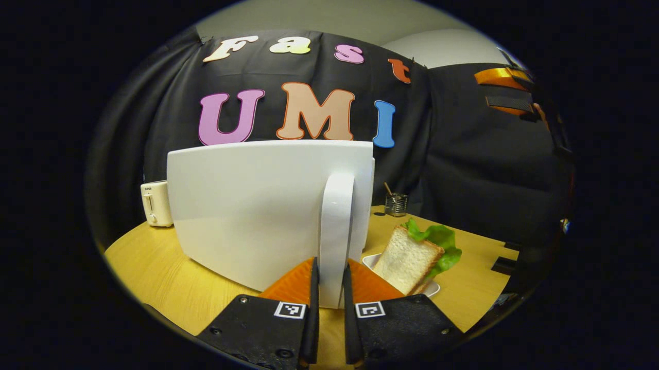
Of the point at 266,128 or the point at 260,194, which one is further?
the point at 266,128

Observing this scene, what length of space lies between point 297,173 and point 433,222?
71.1 centimetres

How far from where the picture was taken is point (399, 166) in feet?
2.603

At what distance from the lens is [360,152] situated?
0.427ft

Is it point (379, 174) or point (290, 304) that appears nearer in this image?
point (290, 304)

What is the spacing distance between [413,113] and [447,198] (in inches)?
23.92

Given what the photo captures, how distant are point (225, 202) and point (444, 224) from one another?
3.785 ft

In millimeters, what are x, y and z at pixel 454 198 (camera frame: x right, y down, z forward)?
(799, 76, 831)

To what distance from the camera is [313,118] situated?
60.3 cm

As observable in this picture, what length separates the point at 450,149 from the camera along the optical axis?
77.6 cm

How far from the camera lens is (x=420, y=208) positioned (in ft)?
2.830

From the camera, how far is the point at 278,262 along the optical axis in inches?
5.86

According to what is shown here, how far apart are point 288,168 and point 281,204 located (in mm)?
36

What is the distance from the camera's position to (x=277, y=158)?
0.129 metres

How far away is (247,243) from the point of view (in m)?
0.150

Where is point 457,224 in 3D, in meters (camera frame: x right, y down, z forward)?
(0.877, 0.285, 0.852)

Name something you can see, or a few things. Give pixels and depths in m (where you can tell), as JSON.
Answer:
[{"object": "small white toaster", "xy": [155, 202]}, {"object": "white microwave door", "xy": [247, 205], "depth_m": 0.140}, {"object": "small white plate", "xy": [430, 290], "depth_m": 0.165}, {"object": "metal mesh cup", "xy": [395, 204]}]

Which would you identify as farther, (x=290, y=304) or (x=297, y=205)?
(x=297, y=205)
